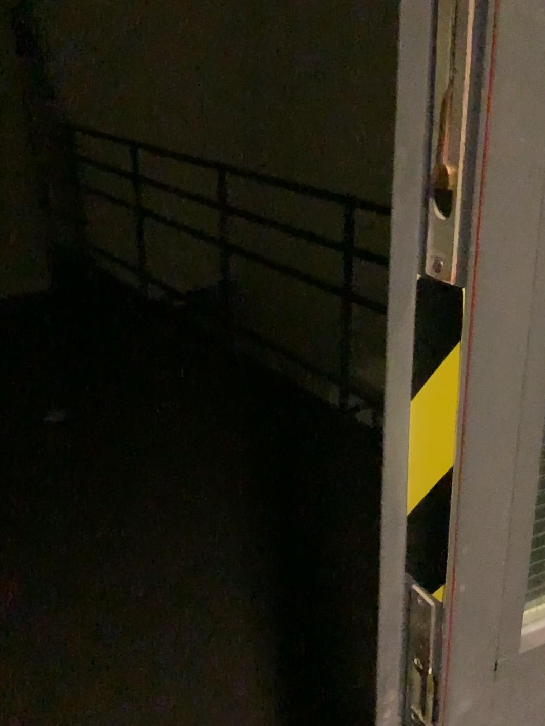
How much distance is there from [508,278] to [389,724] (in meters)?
0.38

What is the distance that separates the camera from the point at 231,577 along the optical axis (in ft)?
7.73

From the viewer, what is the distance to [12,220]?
4655mm

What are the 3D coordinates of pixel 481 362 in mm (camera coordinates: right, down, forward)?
(136, 0, 533)

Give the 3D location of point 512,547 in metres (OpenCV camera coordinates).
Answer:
(0.17, 0.13, 0.58)

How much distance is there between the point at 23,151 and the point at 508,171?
177 inches

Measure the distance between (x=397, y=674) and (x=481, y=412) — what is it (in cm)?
23

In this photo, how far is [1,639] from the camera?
214 centimetres

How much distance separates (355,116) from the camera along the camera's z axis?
4.62 metres

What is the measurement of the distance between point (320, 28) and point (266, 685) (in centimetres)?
383

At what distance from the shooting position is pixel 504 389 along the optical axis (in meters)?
0.53

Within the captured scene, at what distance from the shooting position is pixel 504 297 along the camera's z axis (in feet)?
1.70

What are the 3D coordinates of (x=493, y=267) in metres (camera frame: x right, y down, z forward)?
(0.14, -0.06, 0.52)

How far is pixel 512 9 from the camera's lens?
1.44 feet

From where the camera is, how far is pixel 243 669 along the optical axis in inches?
79.9

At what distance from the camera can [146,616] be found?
7.26 ft
